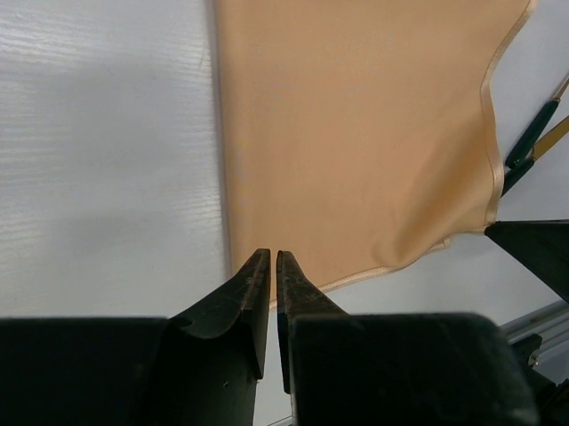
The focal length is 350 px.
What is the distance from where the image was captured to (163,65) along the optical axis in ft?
0.60

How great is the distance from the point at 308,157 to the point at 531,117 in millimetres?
273

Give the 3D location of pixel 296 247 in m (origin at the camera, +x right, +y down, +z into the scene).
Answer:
(0.007, 0.022, 0.261)

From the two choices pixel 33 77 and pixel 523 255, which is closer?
pixel 33 77

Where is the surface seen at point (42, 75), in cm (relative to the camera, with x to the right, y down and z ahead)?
(-11.5, -6.7, 16.2)

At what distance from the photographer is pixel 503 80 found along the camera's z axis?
12.56 inches

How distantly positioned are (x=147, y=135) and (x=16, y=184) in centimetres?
6.7

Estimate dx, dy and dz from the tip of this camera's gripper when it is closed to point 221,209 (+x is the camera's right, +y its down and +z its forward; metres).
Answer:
(-0.037, -0.022, 0.078)

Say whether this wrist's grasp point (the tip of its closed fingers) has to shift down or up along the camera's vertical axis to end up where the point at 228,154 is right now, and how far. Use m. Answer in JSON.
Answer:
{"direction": "up", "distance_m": 0.056}

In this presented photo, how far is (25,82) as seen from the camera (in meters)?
0.16

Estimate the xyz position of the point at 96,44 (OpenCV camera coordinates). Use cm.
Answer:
(-9.3, -8.5, 16.8)

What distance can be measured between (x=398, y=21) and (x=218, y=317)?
0.816 ft

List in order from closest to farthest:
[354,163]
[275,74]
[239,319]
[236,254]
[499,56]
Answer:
[239,319] < [275,74] < [236,254] < [354,163] < [499,56]

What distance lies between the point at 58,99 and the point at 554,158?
1.598 feet

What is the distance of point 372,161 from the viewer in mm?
270

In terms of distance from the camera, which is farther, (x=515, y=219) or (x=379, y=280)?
(x=515, y=219)

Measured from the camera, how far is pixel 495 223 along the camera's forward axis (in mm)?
290

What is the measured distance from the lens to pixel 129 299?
0.22 meters

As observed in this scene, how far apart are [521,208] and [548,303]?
0.24 m

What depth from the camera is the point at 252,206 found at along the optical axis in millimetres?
233

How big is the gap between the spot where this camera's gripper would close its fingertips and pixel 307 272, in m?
0.13

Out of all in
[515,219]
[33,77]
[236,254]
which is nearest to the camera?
[33,77]

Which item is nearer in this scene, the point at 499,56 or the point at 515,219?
the point at 499,56

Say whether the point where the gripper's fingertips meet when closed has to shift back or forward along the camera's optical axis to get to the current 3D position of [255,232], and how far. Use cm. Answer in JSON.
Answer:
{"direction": "forward", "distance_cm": 9.0}

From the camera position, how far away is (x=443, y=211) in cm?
32.0

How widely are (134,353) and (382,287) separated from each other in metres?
0.32

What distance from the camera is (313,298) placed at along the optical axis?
0.299 ft
